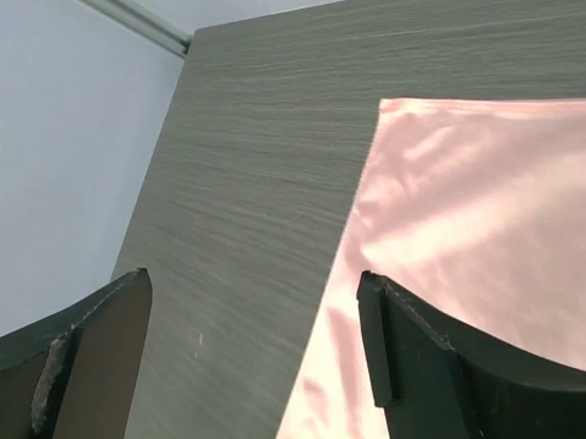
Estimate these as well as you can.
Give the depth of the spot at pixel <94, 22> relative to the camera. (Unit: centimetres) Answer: 64.6 cm
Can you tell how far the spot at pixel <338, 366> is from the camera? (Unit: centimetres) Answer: 36.1 cm
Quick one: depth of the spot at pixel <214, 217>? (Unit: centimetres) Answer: 52.2 cm
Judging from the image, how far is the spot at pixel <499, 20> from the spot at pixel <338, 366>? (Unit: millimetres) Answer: 273 mm
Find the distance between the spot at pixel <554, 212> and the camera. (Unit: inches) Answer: 11.3 in
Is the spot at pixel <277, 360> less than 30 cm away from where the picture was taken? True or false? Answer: False
